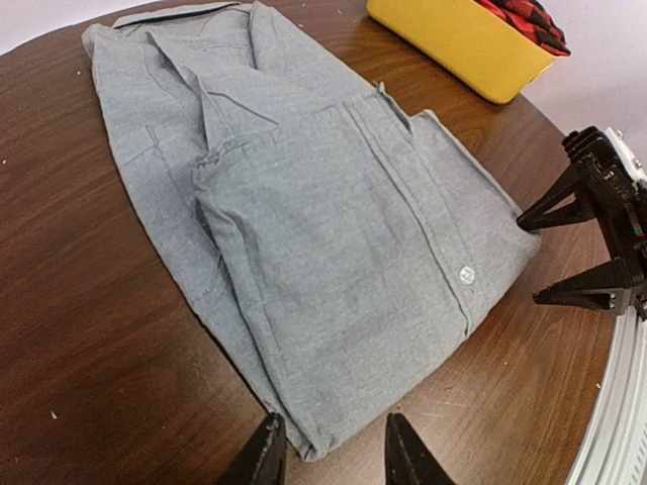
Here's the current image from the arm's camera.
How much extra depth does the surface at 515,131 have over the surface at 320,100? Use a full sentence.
The additional distance from the camera to the surface at 515,131, beyond the surface at 320,100, is 0.14 m.
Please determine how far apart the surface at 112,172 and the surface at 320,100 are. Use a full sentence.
The straight-line distance between the surface at 112,172 and the surface at 320,100 is 0.17 m.
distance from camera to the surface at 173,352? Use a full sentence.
Looking through the camera, the surface at 173,352 is about 0.17 m away.
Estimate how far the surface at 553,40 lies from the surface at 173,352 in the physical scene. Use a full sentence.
From the surface at 173,352 to the surface at 553,40 it is 0.59 m.
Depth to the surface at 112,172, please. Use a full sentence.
The camera sees the surface at 112,172 at a depth of 0.20 m.
